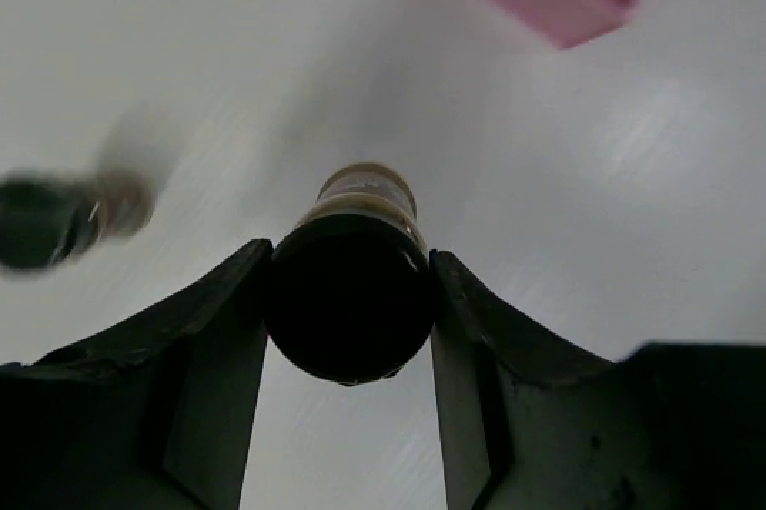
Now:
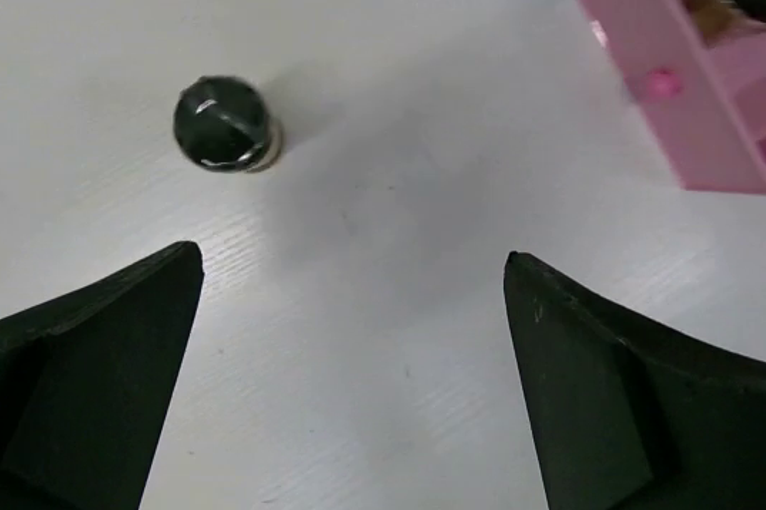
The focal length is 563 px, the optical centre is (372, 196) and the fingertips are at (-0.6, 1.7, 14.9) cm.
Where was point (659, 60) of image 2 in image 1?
out of view
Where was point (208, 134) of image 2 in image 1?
[4, 228]
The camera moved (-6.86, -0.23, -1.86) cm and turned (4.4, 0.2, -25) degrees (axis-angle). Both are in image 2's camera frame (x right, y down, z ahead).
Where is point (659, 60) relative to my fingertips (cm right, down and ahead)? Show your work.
Match in image 1: out of view, so can't triangulate
Estimated depth ≈ 31.4 cm
Right of the camera ≈ 16.2 cm
Down from the camera ≈ -7.7 cm
Offset = (right, down, depth) − fingertips = (16.2, -7.7, 31.4) − (-0.6, 1.7, 14.9) = (16.8, -9.4, 16.5) cm
Between the fingers? no
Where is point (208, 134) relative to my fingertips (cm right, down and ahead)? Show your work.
Match in image 1: (4, 228)
Lens distortion: small
Without the rotation = (4, 228) rotated by (-4.4, -0.2, 25) degrees = (14, 111)
Parallax in x = 14 − 208 = -194 px
Pixels from centre = 14 − 372 = -358 px
Depth = (focal length × move right − pixels from centre × move ahead) / parallax = (563 × (-6.86) − (-358) × (-1.86)) / (-194) = (-3862.18 − 665.88) / (-194) = -4528.06 / (-194) = 23.3 cm
Right of the camera = (x − centre x) × depth / focal length = (208 − 372) × 23.3 / 563 = -6.8 cm
Down from the camera = (y − centre y) × depth / focal length = (134 − 196) × 23.3 / 563 = -2.6 cm
Offset = (right, down, depth) − fingertips = (-6.8, -2.6, 23.3) − (-0.6, 1.7, 14.9) = (-6.2, -4.3, 8.4) cm
Between the fingers? no
